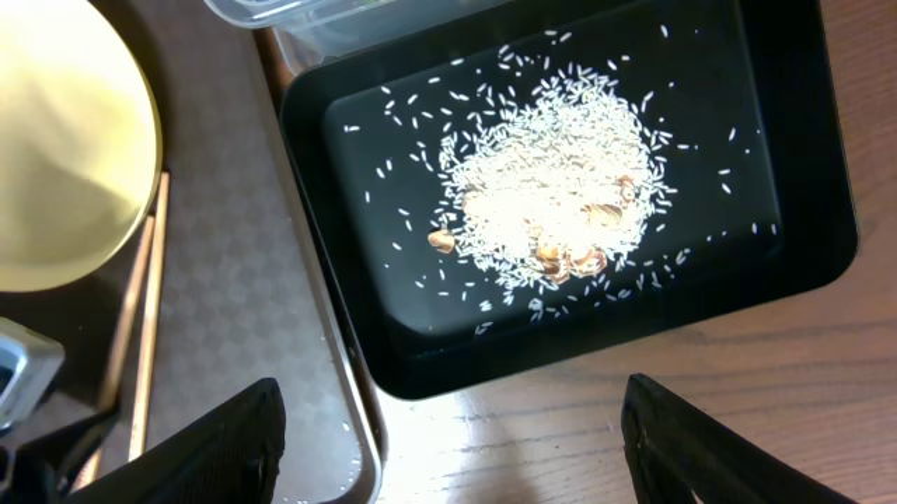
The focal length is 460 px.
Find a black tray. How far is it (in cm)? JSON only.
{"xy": [739, 56], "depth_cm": 26.0}
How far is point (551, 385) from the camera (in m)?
0.298
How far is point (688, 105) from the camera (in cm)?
26.4
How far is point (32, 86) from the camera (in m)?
0.267
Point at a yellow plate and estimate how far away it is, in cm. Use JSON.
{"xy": [79, 118], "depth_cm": 26.9}
